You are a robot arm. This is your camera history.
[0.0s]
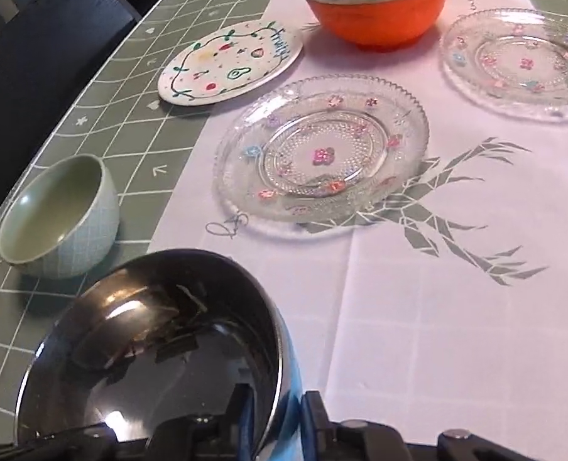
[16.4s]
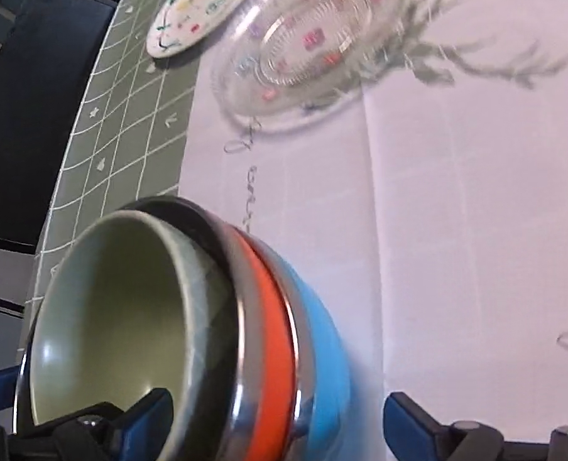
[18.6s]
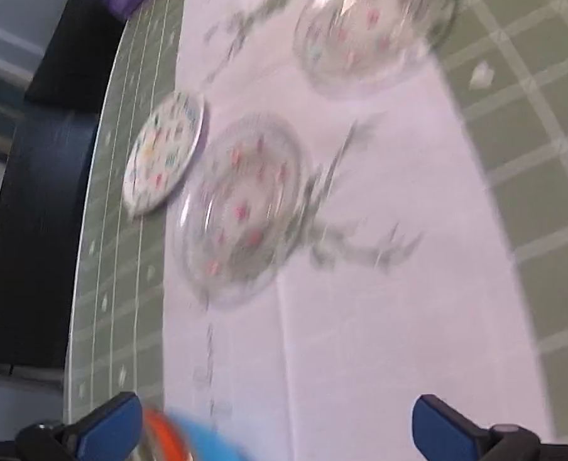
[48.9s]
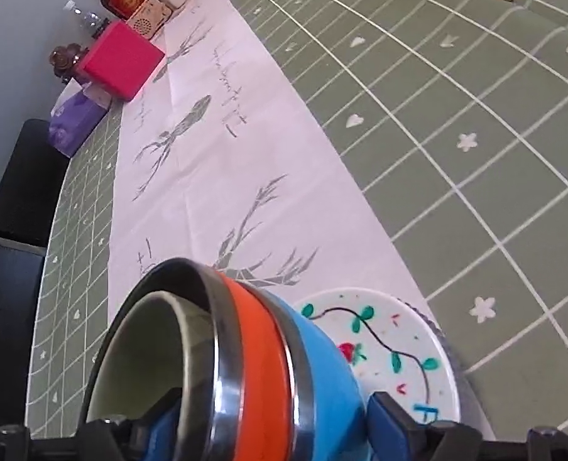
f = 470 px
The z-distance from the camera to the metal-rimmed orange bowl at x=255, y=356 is 4.7 inches.
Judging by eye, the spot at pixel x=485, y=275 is 8.5 inches from the camera.
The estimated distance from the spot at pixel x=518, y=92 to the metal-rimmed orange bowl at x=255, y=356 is 9.2 inches.
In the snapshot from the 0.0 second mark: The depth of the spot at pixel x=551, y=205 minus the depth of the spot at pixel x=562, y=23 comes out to -4.4 inches.
